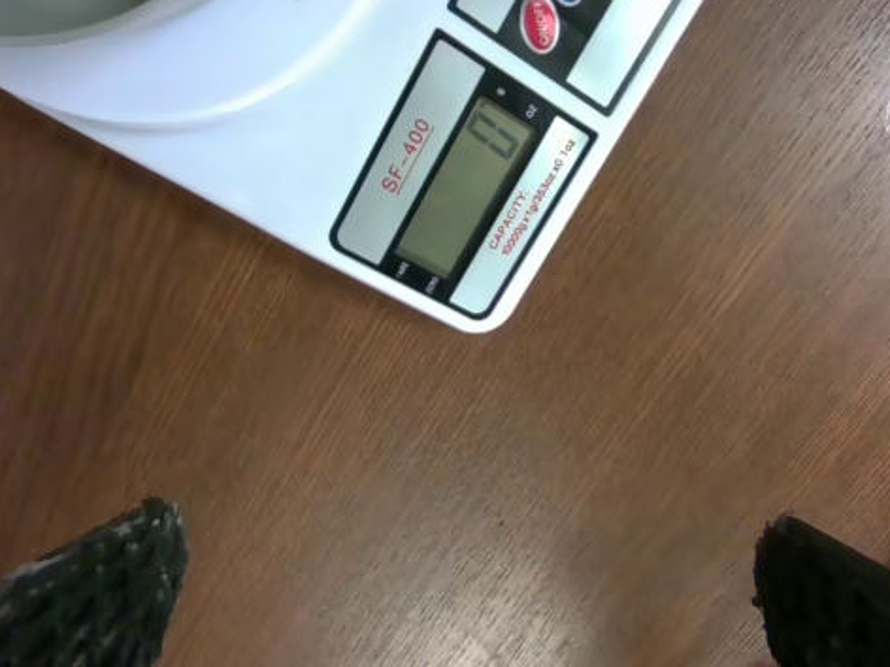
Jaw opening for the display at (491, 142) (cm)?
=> ~1.8 cm.
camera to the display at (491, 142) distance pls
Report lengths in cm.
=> ~17.9 cm.
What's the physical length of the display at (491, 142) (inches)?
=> ~2.0 in.
